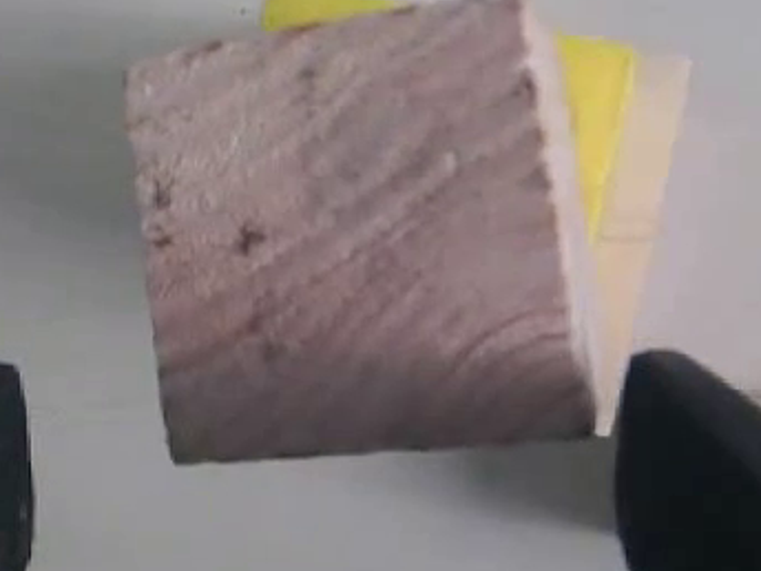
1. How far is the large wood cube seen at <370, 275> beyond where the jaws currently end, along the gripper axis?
0.006 meters
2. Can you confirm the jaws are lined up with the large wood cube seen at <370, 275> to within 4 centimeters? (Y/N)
Y
